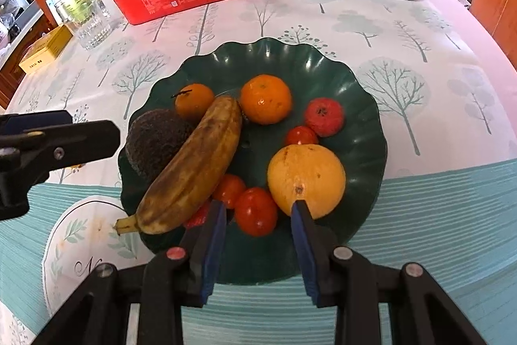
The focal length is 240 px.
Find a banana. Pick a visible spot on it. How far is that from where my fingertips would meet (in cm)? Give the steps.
Where the fingertips would meet: pixel (260, 210), depth ≈ 12.9 cm
Banana: pixel (193, 174), depth ≈ 14.8 cm
Forward = object depth - fingertip depth = 14.8 - 12.9 = 1.9 cm
Right of the fingertips ≈ -4.1 cm
Down from the fingertips ≈ -1.7 cm
Straight-line distance = √(forward² + right² + down²) = √(1.9² + (-4.1)² + (-1.7)²) = 4.8 cm
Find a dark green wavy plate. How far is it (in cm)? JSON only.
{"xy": [251, 260], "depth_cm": 15.9}
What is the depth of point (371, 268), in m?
0.069
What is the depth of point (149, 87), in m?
0.291
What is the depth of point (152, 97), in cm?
24.5
